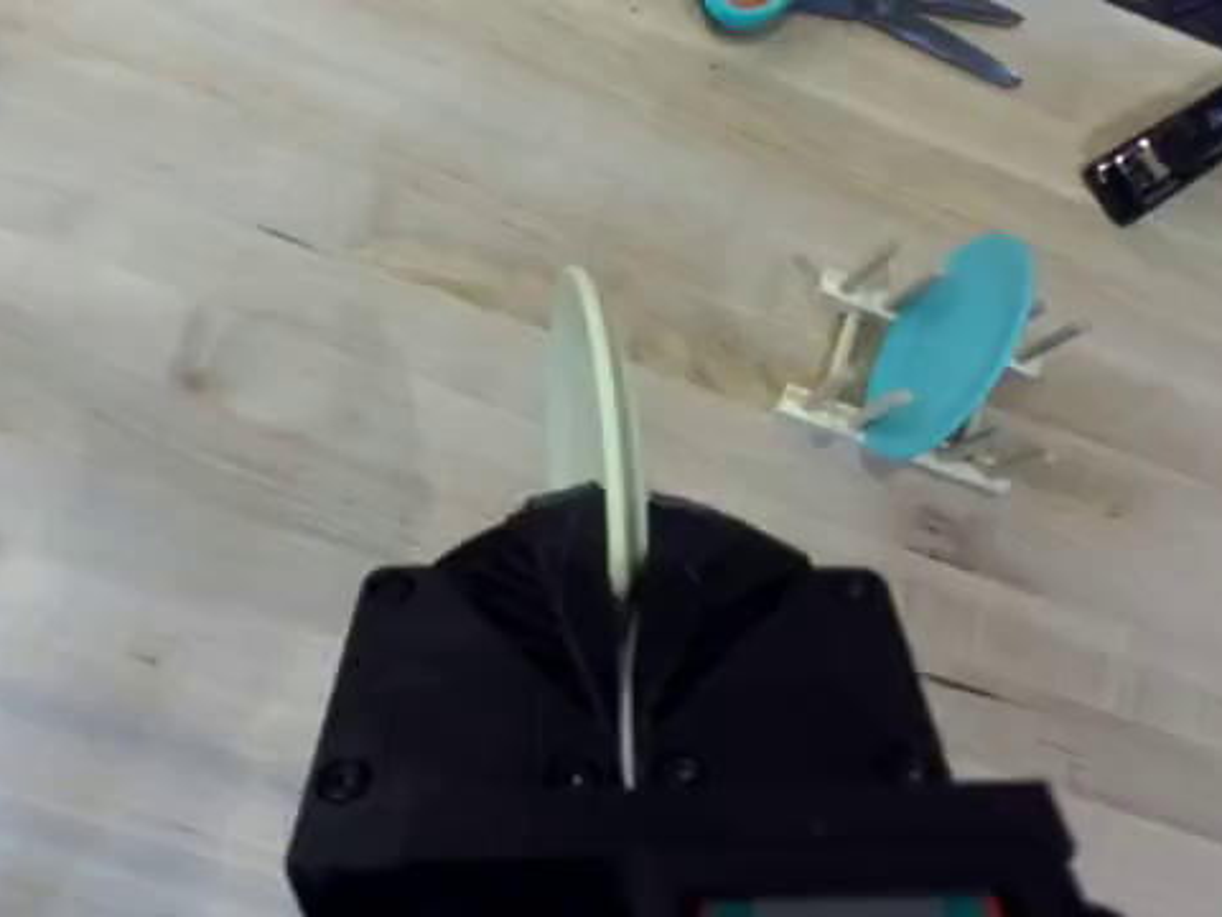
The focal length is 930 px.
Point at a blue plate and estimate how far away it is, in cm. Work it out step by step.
Position in the image: (950, 342)
Edges: (881, 454), (1016, 238)
Size in the image = √((1016 − 881)² + (454 − 238)²) = 255 px
True size ≈ 11.2 cm
Depth = focal length × true size / size in the image = 930 × 11.2 / 255 = 40.8 cm
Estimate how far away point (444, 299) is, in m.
0.47
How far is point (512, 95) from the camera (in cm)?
49.8
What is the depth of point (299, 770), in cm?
42.4
